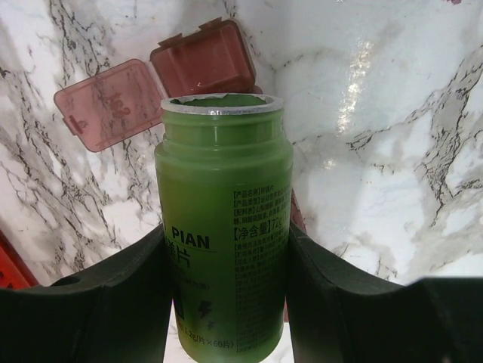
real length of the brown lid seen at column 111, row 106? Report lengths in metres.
It's about 0.039 m long.

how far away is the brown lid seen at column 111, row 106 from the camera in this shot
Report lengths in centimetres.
Roughly 12.1 cm from the viewpoint.

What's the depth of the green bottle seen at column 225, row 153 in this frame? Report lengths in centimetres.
8.5 cm or so.

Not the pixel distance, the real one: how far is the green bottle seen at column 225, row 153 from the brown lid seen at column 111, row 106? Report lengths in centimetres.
Looks like 6.5 cm.

